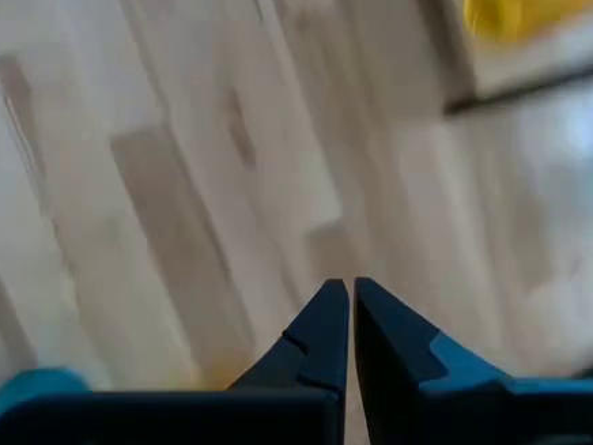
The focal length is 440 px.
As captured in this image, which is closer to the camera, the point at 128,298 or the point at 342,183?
the point at 128,298

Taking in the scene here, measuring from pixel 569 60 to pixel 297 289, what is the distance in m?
0.25

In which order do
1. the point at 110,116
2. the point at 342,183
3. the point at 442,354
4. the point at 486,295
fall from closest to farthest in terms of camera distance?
the point at 442,354
the point at 110,116
the point at 342,183
the point at 486,295

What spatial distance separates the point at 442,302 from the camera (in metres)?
0.34

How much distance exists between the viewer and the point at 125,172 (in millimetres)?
285

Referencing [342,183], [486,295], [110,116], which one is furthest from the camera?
[486,295]

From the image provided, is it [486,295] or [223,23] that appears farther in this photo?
[486,295]

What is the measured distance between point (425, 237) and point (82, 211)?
0.786 ft

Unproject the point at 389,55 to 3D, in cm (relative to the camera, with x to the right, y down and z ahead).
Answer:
(6.8, -12.2, 31.8)

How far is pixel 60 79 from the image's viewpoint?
0.27 metres

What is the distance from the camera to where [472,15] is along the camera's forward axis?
0.898 ft

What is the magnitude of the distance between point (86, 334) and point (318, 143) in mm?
199

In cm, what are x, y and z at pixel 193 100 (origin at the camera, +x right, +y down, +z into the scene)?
(-6.7, -8.0, 29.1)

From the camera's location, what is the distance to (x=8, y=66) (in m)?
0.27

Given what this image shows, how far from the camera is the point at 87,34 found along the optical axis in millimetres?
274

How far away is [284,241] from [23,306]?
0.17 meters

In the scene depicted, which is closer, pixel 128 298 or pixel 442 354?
pixel 442 354

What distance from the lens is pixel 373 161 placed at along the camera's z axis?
32.1 cm

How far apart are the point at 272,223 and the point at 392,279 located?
100mm

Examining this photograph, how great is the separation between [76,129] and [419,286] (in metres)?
0.26

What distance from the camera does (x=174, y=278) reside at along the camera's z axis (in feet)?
0.97

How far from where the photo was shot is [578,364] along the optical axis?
37.3 centimetres

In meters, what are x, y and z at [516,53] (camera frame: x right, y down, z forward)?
(0.146, -0.113, 0.288)
